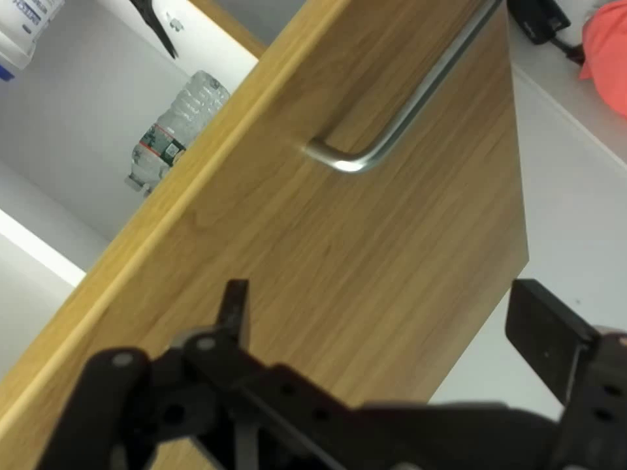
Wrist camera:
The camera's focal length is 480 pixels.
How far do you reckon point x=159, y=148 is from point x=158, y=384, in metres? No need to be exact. 0.63 m
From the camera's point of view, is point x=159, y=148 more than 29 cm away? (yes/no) yes
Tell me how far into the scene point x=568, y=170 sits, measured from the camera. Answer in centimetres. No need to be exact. 95 cm
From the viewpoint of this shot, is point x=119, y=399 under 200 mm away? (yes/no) yes
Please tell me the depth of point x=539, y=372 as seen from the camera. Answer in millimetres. 143 mm
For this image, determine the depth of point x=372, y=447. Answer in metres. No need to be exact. 0.08 m
